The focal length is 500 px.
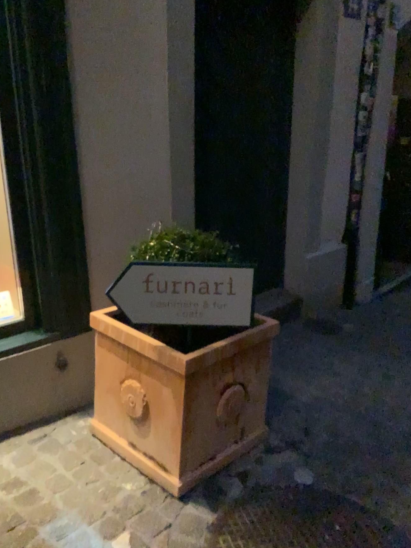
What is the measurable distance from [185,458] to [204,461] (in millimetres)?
105

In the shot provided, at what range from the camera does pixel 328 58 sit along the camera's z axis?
329 centimetres

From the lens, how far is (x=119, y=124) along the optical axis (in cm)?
229

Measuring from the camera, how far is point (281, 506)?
1.83 metres

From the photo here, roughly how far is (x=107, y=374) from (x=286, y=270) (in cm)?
199

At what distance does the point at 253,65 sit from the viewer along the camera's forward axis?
3150 millimetres

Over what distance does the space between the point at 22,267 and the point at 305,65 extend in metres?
2.29

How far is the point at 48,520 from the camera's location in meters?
1.67

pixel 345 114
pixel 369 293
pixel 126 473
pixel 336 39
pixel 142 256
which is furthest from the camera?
pixel 369 293

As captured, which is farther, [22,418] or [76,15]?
[22,418]

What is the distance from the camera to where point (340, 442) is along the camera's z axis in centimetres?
223

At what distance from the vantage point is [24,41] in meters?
1.91

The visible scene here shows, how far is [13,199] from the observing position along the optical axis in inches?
82.1

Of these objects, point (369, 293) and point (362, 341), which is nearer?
point (362, 341)

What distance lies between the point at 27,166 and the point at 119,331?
78 cm

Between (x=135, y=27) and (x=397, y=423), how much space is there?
7.17 ft

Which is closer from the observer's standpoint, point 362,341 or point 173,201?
point 173,201

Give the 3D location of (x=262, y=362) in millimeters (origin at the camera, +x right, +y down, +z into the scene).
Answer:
(231, 355, 2029)

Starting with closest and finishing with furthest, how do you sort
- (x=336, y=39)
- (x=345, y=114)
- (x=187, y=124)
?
(x=187, y=124) → (x=336, y=39) → (x=345, y=114)

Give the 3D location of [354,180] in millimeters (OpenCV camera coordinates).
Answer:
(1141, -712, 3865)

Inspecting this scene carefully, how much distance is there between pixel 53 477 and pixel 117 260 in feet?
3.31

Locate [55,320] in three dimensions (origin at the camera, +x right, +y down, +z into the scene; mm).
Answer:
(-669, 205, 2239)

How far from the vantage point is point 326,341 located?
336cm
